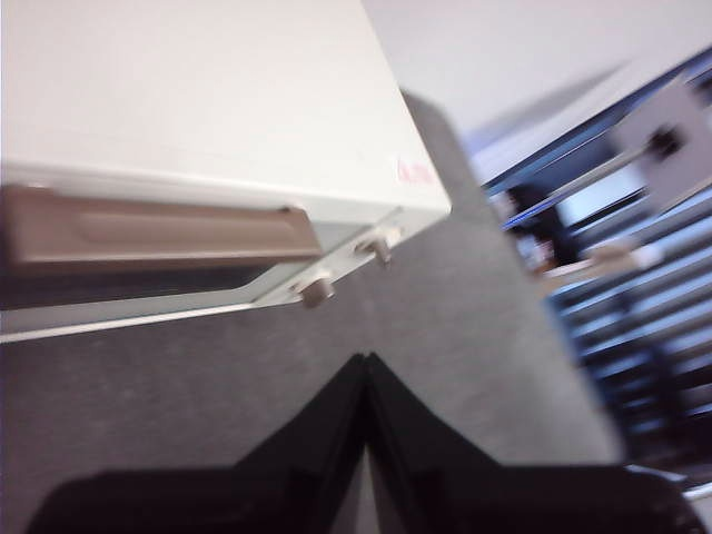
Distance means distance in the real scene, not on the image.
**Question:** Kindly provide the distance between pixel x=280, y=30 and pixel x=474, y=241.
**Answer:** It's about 0.700 m.

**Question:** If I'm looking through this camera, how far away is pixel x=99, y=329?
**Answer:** The camera is 0.355 m from pixel x=99, y=329.

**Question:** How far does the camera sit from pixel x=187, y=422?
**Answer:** 0.374 m.

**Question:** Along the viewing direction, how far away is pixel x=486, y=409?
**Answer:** Looks like 0.704 m.

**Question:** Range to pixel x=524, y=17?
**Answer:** It's 0.911 m away.

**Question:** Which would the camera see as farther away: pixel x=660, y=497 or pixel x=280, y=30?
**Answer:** My answer is pixel x=280, y=30.

